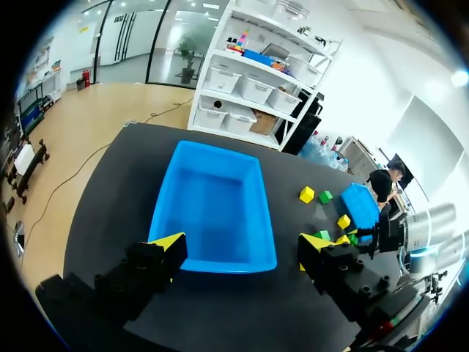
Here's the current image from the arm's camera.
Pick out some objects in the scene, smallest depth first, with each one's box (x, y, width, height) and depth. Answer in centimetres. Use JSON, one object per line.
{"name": "large blue plastic bin", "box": [148, 141, 129, 133], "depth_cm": 31.0}
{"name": "green cube", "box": [313, 230, 18, 11], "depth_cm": 31.5}
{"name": "yellow cube", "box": [337, 214, 13, 16], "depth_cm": 38.8}
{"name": "yellow cube", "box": [299, 186, 15, 18], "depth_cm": 39.9}
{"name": "large blue plastic bin", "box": [341, 183, 39, 46], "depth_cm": 42.0}
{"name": "green cube", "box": [320, 191, 13, 13], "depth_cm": 43.4}
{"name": "white metal shelf", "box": [213, 49, 101, 45], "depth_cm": 96.3}
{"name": "white plastic storage bin", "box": [288, 56, 32, 31], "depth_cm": 113.4}
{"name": "white plastic storage bin", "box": [208, 65, 33, 29], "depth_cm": 119.0}
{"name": "white plastic storage bin", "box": [240, 73, 34, 31], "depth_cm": 128.8}
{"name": "white metal shelf", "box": [200, 83, 98, 40], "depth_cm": 132.3}
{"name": "white plastic storage bin", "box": [267, 88, 34, 26], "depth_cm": 141.6}
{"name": "white plastic storage bin", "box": [195, 96, 33, 33], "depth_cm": 144.3}
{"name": "white plastic storage bin", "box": [225, 105, 31, 30], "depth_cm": 152.7}
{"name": "cardboard box", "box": [250, 109, 27, 26], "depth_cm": 177.1}
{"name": "white metal shelf", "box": [192, 121, 87, 29], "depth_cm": 184.2}

